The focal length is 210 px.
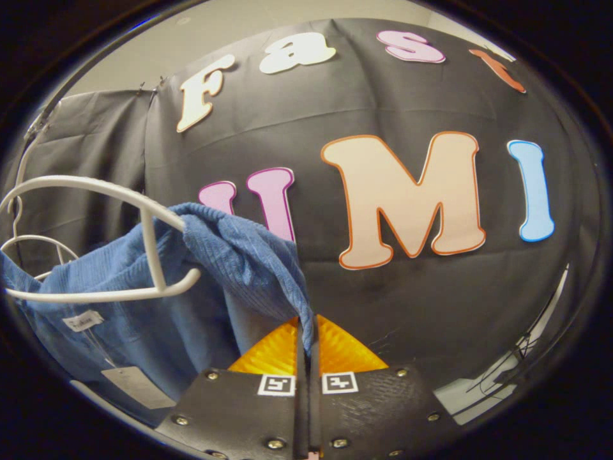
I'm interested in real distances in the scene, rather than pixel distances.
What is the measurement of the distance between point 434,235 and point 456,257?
0.083 m

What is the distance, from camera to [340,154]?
379mm

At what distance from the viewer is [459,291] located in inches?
13.93

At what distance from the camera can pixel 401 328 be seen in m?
0.404

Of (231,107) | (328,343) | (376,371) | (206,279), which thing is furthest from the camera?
(231,107)

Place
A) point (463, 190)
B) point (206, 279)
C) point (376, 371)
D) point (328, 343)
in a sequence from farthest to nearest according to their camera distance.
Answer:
point (463, 190), point (206, 279), point (328, 343), point (376, 371)

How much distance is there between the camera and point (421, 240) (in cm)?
36.8

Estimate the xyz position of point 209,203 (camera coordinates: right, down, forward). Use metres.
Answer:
(-0.264, -0.084, 0.510)

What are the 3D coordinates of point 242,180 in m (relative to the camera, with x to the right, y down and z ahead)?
(-0.156, -0.138, 0.467)

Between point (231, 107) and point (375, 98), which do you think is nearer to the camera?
point (375, 98)

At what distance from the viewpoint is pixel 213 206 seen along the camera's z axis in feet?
1.662

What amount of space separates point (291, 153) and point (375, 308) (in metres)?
0.441

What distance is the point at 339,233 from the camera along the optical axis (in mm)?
416

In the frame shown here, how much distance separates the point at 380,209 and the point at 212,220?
33.2 centimetres

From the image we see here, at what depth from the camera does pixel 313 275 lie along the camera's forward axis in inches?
17.72

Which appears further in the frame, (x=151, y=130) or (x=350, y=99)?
(x=151, y=130)

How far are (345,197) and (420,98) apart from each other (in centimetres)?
34.2

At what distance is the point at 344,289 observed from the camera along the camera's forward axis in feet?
1.421

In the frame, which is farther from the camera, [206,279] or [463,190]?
[463,190]

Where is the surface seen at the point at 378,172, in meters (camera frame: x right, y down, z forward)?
(0.140, -0.129, 0.366)

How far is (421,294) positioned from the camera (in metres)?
0.384

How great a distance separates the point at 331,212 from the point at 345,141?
6.67 inches

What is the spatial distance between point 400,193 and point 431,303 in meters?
0.291
